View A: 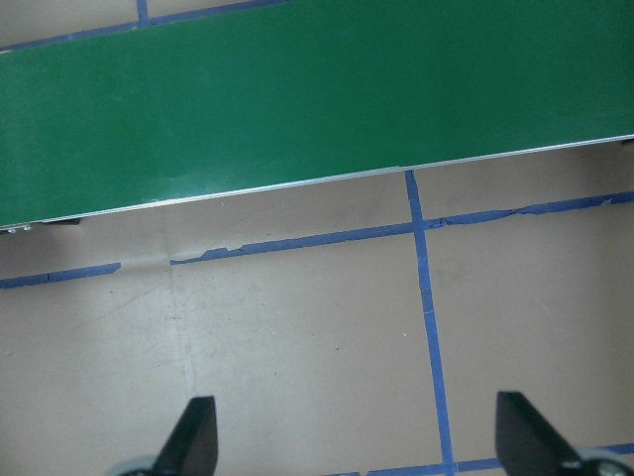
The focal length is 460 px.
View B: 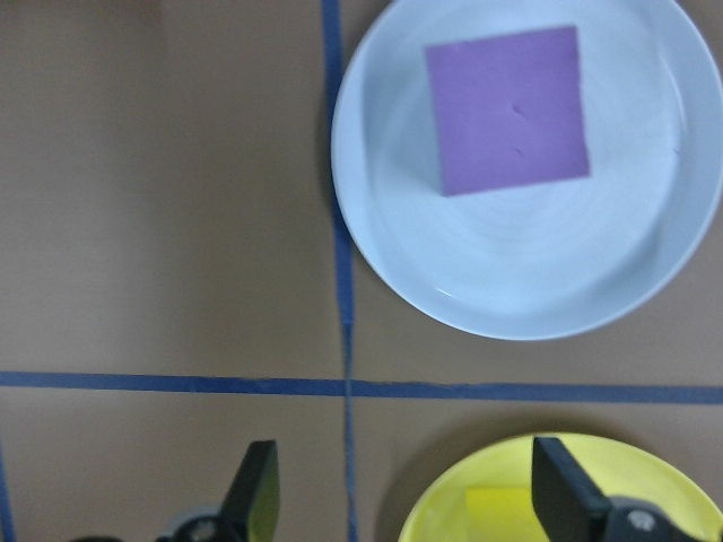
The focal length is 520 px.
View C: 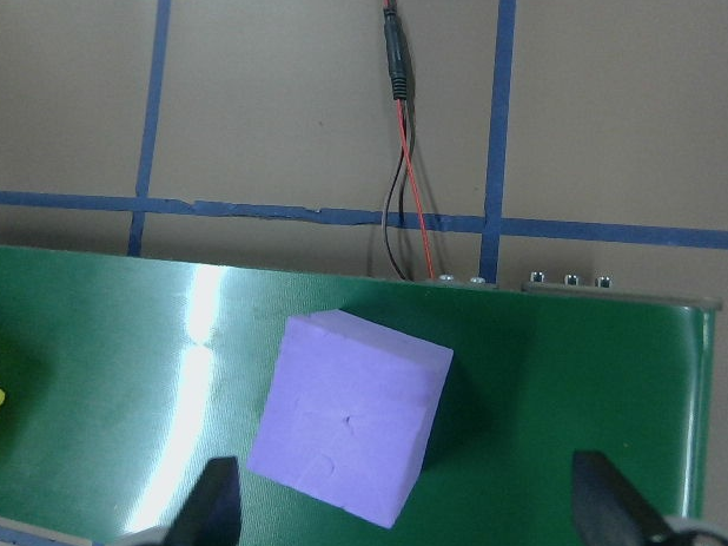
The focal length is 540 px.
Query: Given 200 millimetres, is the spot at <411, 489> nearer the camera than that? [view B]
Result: no
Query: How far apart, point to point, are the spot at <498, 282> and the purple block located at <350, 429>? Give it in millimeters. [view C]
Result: 152 millimetres
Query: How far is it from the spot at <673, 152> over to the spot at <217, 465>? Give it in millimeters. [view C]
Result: 286 millimetres
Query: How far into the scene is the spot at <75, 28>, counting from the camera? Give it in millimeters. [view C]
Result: 402 millimetres
